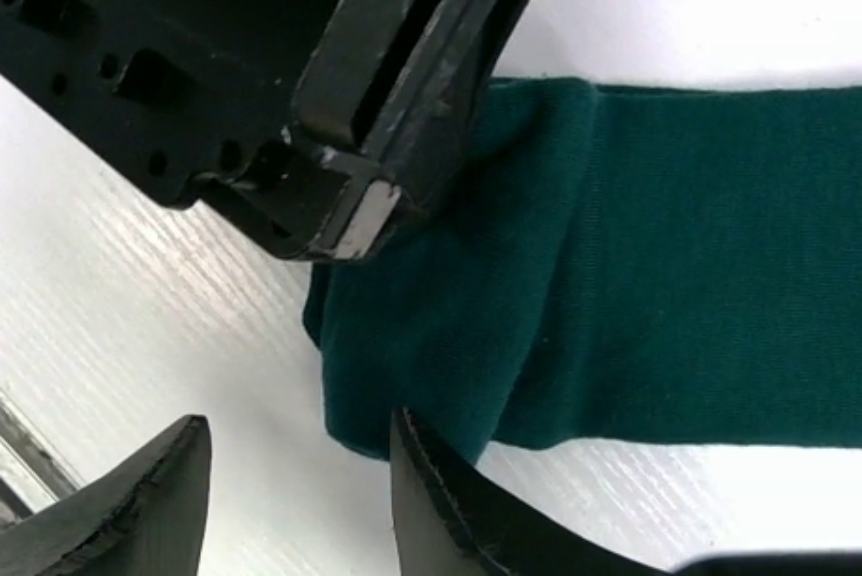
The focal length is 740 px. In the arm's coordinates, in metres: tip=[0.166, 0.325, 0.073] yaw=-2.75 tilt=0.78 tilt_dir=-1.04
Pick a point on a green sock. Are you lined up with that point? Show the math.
Green sock: pixel (668, 267)
Where the gripper would land if it went straight down: (320, 401)
Offset right in the image ≈ 0.081 m
Offset up in the image ≈ 0.031 m
Image right, in the arm's axes = (cos(yaw), sin(yaw)) = (cos(-2.75), sin(-2.75)) = (-0.924, -0.382)
Image up, in the arm's axes = (-sin(yaw), cos(yaw)) = (0.382, -0.924)
Move = offset right · image right + offset up · image up = 0.081 · (-0.924, -0.382) + 0.031 · (0.382, -0.924) = (-0.063, -0.060) m
Goal = tip + move = (0.166, 0.325) + (-0.063, -0.060) = (0.103, 0.265) m
Length of the move = √((-0.063)² + (-0.060)²) = 0.087 m
Lined up (within 0.02 m)? 0.087 ≥ 0.02, so no
